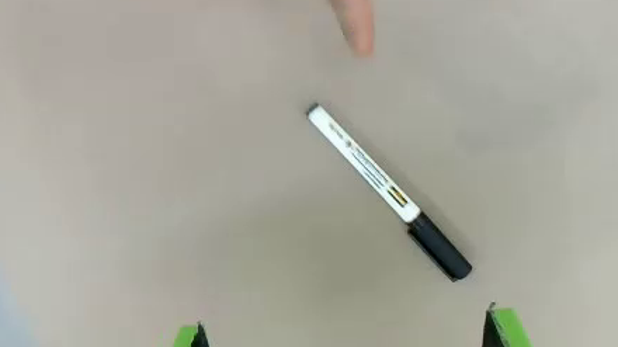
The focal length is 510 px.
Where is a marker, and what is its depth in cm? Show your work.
Position in the image: (426, 233)
Edges: (312, 107), (464, 276)
Span in pixels = √((464 - 312)² + (276 - 107)²) = 227 px
Physical span ≈ 13.7 cm
Distance = focal length · physical span / span in pixels = 510 · 13.7 / 227 = 30.8 cm
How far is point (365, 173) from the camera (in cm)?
29.6
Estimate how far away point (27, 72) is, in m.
0.30
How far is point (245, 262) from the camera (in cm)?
32.0
